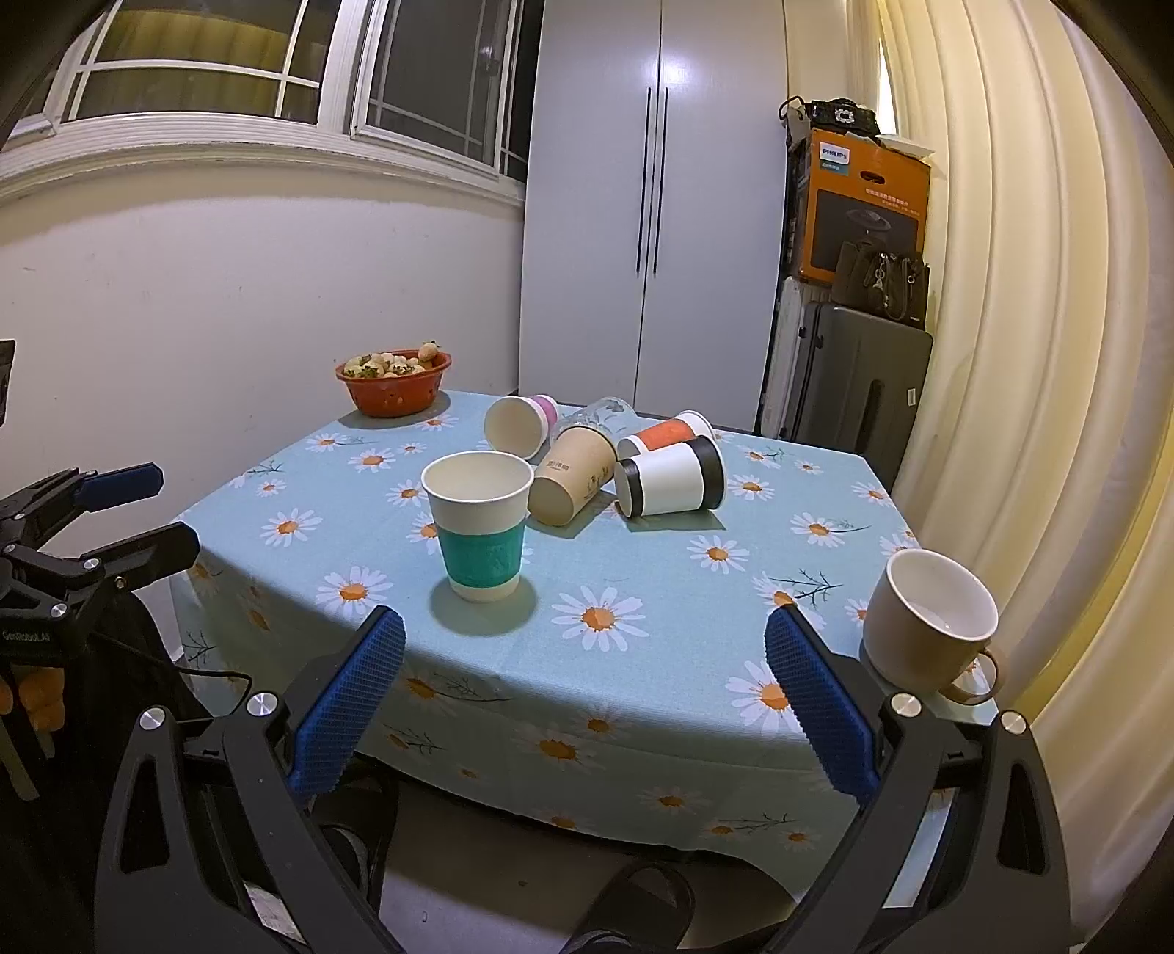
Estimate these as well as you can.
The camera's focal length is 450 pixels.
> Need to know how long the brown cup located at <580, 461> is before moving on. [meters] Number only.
0.101
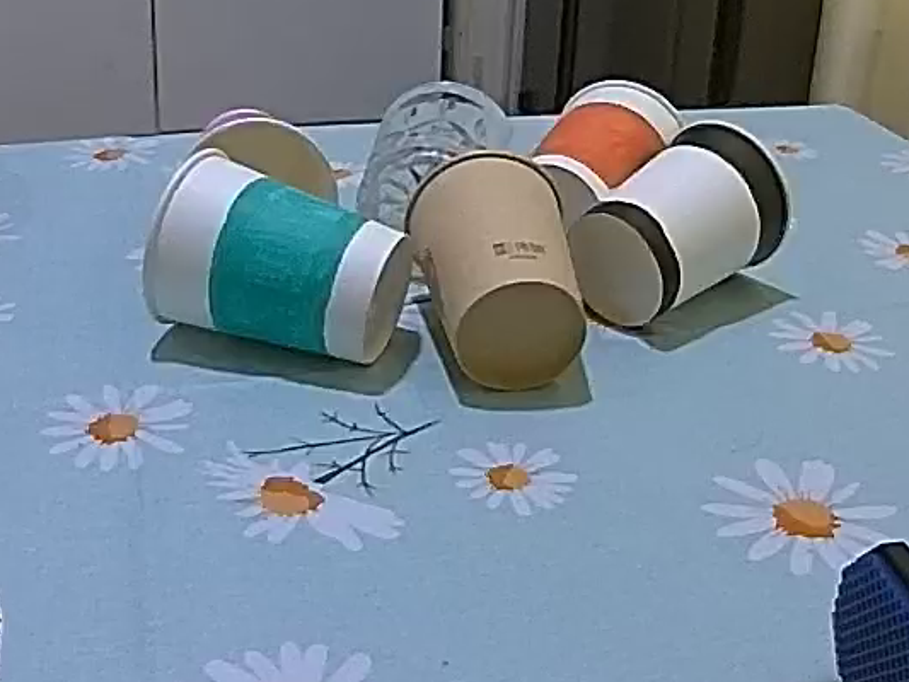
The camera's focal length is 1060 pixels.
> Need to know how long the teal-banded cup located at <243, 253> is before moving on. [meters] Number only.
0.102
